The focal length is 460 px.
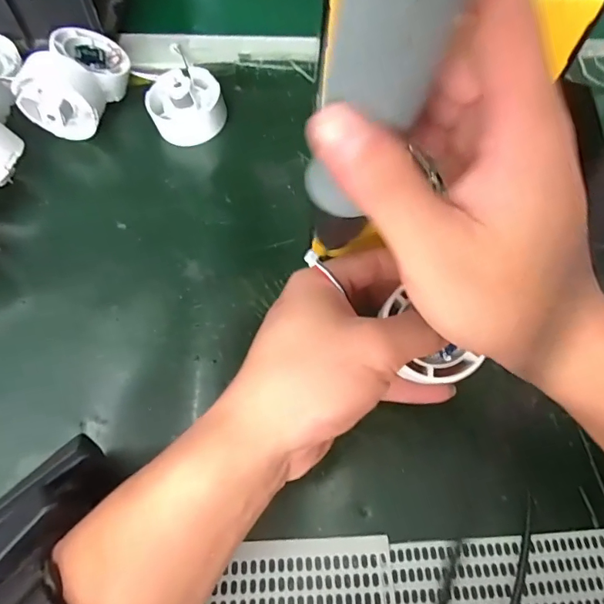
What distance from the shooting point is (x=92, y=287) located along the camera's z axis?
11.38 inches

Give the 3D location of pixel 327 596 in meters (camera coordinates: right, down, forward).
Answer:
(0.012, 0.139, 0.216)

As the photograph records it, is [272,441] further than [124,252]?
No

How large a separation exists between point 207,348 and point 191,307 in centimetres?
3.1

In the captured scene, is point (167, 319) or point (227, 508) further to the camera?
point (167, 319)

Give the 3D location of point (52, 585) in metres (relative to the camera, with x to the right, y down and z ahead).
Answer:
(-0.087, 0.098, 0.159)

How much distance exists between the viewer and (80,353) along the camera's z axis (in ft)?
0.881

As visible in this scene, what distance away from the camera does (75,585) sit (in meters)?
0.161

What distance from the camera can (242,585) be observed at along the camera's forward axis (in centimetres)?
21.5

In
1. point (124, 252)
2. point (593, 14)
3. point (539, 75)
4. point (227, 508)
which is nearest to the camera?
point (539, 75)

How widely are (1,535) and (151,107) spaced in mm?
276

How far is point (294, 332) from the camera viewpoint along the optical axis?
190 mm

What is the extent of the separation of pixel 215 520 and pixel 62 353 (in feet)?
0.504

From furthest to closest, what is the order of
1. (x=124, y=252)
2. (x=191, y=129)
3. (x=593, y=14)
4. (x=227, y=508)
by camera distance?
(x=191, y=129), (x=124, y=252), (x=593, y=14), (x=227, y=508)

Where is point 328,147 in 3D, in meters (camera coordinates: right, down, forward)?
(0.008, -0.047, 0.139)

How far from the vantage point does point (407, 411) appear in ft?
0.849

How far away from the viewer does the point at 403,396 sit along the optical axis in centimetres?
25.0

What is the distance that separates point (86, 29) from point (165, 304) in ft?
0.758

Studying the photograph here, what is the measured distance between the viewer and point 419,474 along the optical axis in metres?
0.247

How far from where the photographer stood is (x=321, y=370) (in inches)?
7.03

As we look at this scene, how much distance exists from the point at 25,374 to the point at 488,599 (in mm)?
267

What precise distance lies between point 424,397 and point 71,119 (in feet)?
1.005

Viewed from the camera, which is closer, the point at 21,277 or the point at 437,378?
the point at 437,378
